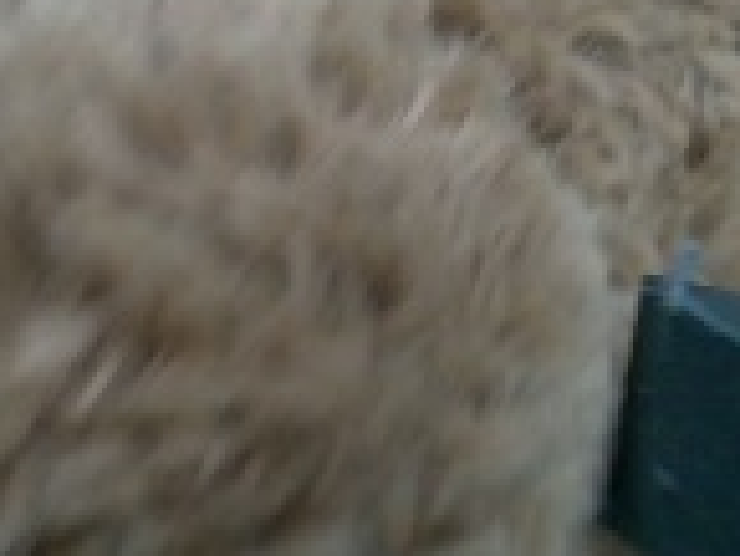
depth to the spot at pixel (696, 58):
0.140 m
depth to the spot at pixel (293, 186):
0.093 m
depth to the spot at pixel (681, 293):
0.099 m
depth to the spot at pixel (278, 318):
0.089 m
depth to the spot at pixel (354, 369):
0.089 m
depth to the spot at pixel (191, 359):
0.087 m
